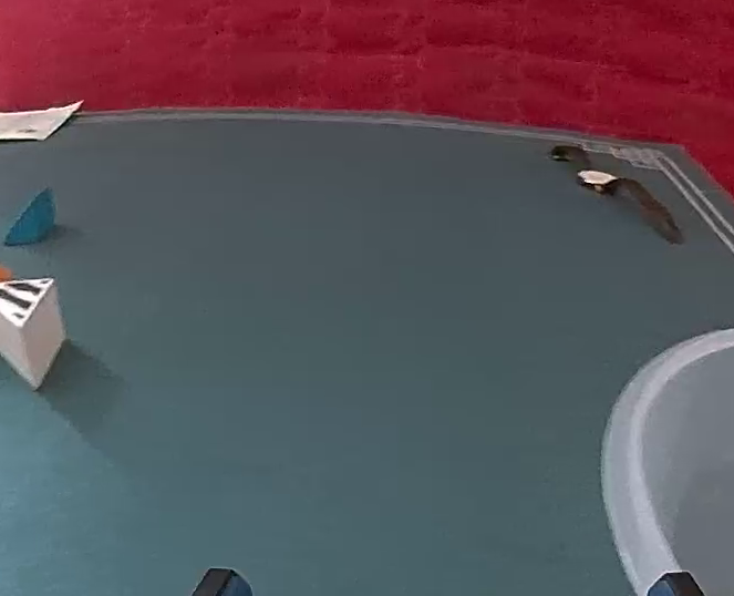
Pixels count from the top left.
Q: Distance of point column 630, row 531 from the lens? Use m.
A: around 0.149 m
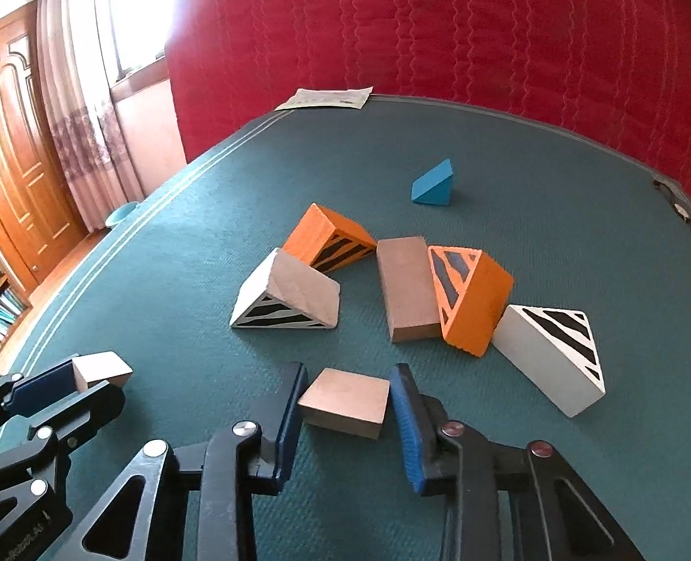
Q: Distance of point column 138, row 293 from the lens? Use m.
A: around 0.177 m
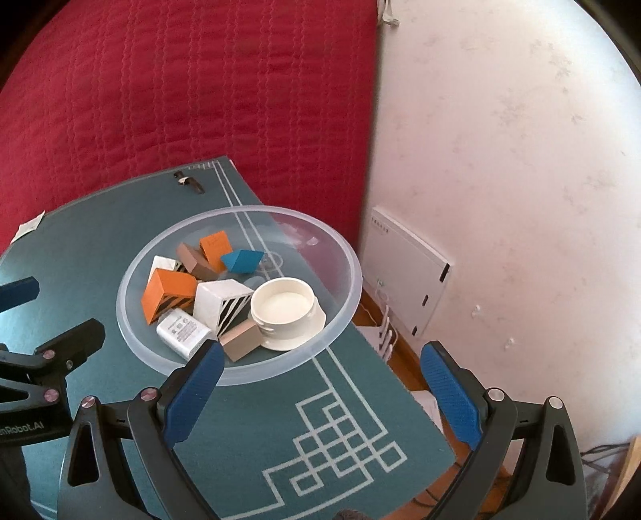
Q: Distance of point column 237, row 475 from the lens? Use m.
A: around 0.106 m
